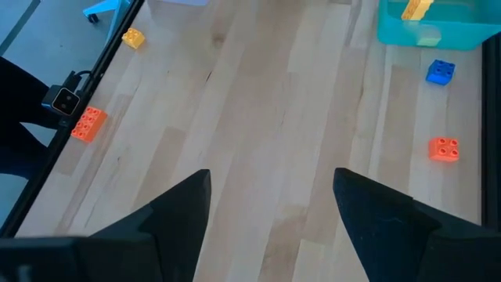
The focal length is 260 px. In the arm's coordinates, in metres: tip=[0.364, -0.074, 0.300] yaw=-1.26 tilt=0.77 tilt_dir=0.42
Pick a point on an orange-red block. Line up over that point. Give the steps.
Orange-red block: pixel (442, 146)
Where the gripper would land: (277, 230)
Error right in the picture ≈ 0.261 m
Error up in the picture ≈ 0.120 m
Picture right, in the arm's axes = (cos(yaw), sin(yaw)) = (cos(-1.26), sin(-1.26)) = (0.306, -0.952)
Picture up, in the arm's axes = (-sin(yaw), cos(yaw)) = (0.952, 0.306)
Move = error right × picture right + error up × picture up = 0.261 × (0.306, -0.952) + 0.120 × (0.952, 0.306) = (0.194, -0.212) m
Target = tip + move = (0.364, -0.074) + (0.194, -0.212) = (0.558, -0.286) m
Distance to move = √(0.194² + (-0.212)²) = 0.287 m
Lined up before the move (within 0.02 m)? 0.287 ≥ 0.02, so no
